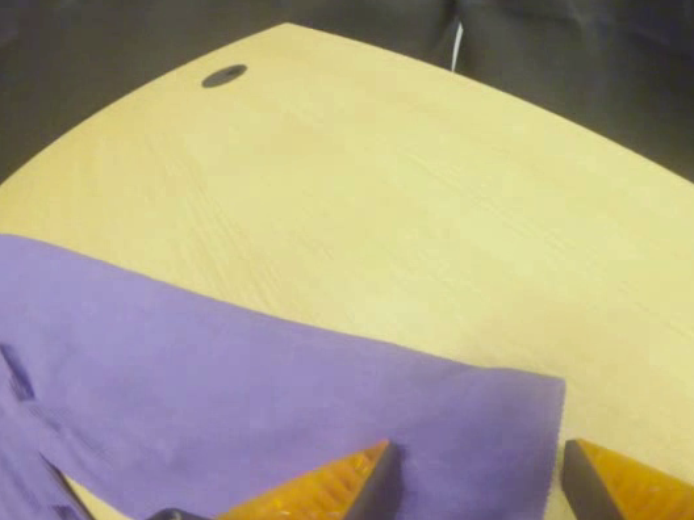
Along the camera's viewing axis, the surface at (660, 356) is 13.8 centimeters out.
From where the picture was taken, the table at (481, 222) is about 21.0 centimeters away.
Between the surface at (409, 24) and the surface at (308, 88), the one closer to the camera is the surface at (308, 88).
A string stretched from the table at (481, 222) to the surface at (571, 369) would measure 9.9 centimeters.
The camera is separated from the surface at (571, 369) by 15.0 centimeters.
